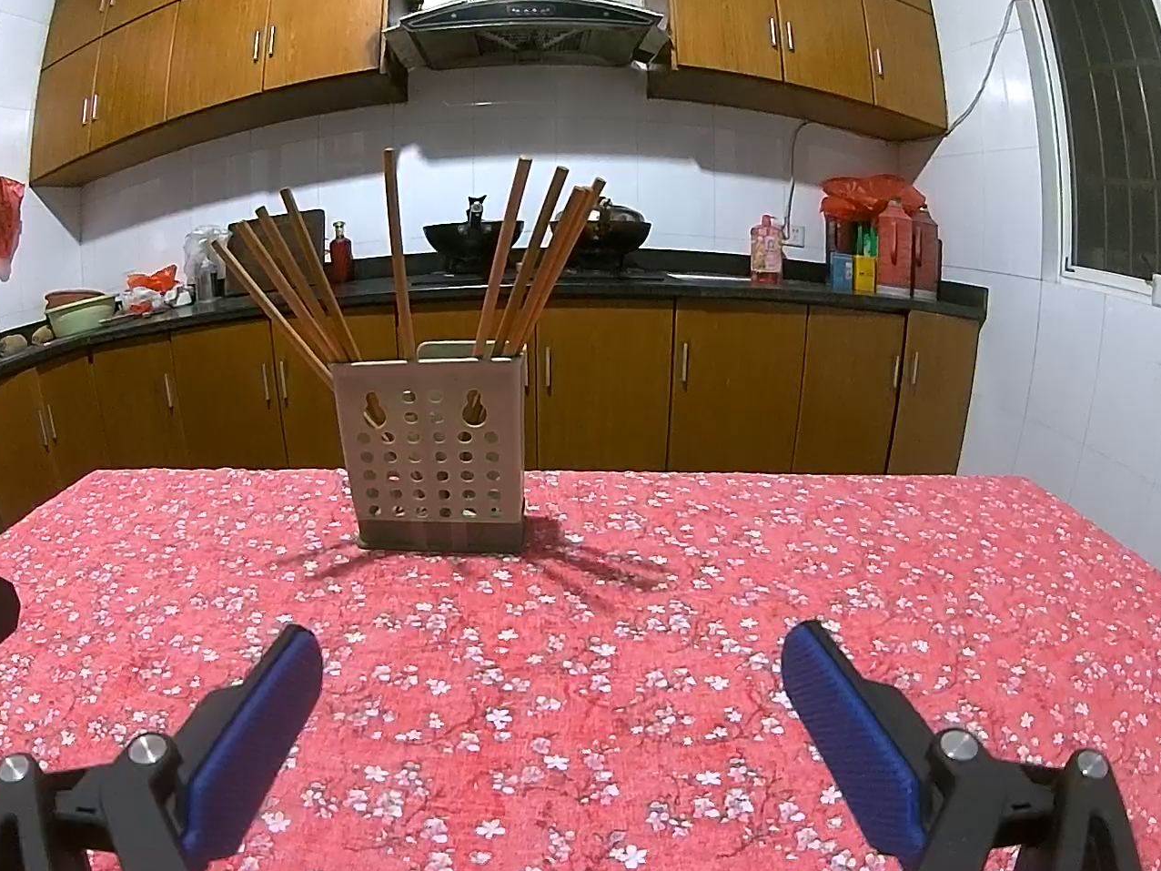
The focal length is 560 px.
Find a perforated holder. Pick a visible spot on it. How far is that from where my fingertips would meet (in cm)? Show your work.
Where the fingertips would meet: at (558, 629), depth ≈ 12.9 cm
Perforated holder: at (431, 434), depth ≈ 37.3 cm
Forward = object depth − fingertip depth = 37.3 − 12.9 = 24.4 cm
Right of the fingertips ≈ -8.4 cm
Down from the fingertips ≈ -6.4 cm
Straight-line distance = √(forward² + right² + down²) = √(24.4² + (-8.4)² + (-6.4)²) = 26.6 cm
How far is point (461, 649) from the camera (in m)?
0.30
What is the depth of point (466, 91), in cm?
168.2
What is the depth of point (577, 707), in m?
0.26
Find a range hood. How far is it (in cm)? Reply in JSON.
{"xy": [528, 11], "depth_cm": 123.1}
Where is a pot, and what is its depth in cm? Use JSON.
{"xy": [467, 245], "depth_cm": 155.1}
